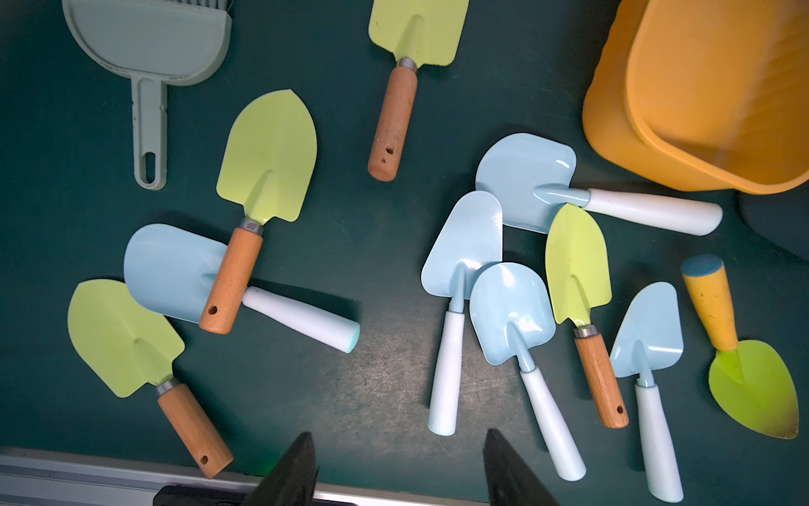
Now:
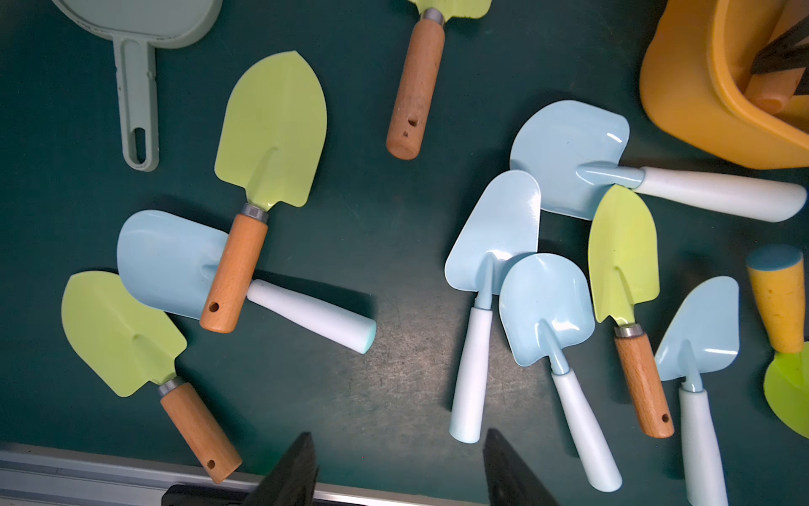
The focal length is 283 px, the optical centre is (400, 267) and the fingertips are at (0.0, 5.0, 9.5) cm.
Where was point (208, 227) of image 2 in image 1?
[209, 239]
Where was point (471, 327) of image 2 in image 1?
[446, 330]
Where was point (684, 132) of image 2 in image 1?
[621, 160]
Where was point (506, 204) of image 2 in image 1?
[472, 220]
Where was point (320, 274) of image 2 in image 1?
[309, 282]
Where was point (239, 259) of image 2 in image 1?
[237, 267]
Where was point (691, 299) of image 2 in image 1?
[636, 302]
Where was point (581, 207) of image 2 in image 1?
[538, 223]
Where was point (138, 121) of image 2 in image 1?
[149, 147]
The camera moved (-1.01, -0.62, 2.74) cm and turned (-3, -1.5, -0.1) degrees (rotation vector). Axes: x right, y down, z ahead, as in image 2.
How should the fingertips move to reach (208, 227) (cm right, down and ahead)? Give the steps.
Match in image 1: (209, 239)
Lens distortion: small
With the camera's turn undone = (209, 239) rotated by (3, 1.5, 0.1) degrees = (218, 224)
Shift in x = 218 - 208 = 10 px
Pixels from centre = 218 - 400 = -182 px
Depth = (focal length * move right - pixels from centre * move ahead) / shift = (283 * (-1.01) - (-182) * 2.74) / 10 = (-285.83 - (-498.68)) / 10 = 212.85 / 10 = 21.3 cm
Right of the camera ≈ -14.4 cm
Down from the camera ≈ -2.8 cm
Offset = (right, down, depth) - fingertips = (-14.4, -2.8, 21.3) - (0.0, 5.0, 9.5) = (-14.4, -7.8, 11.8) cm
Between the fingers? no
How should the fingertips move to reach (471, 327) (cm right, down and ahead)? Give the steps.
Match in image 1: (446, 330)
Lens distortion: small
With the camera's turn undone = (446, 330) rotated by (3, 1.5, 0.1) degrees = (453, 315)
Shift in x = 453 - 471 = -18 px
Pixels from centre = 453 - 400 = 53 px
Depth = (focal length * move right - pixels from centre * move ahead) / shift = (283 * (-1.01) - 53 * 2.74) / (-18) = (-285.83 - 145.22) / (-18) = -431.05 / (-18) = 23.9 cm
Right of the camera ≈ 6.0 cm
Down from the camera ≈ 4.8 cm
Offset = (right, down, depth) - fingertips = (6.0, 4.8, 23.9) - (0.0, 5.0, 9.5) = (6.0, -0.2, 14.4) cm
Between the fingers? no
